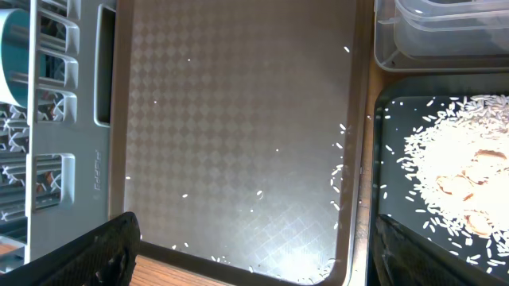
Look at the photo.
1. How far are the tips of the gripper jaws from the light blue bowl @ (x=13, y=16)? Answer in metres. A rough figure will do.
Approx. 0.36 m
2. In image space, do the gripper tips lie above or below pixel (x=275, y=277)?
Above
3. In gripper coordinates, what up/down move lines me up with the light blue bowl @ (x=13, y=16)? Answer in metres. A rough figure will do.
Up: 0.08 m
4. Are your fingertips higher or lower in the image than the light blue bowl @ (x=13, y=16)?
Lower
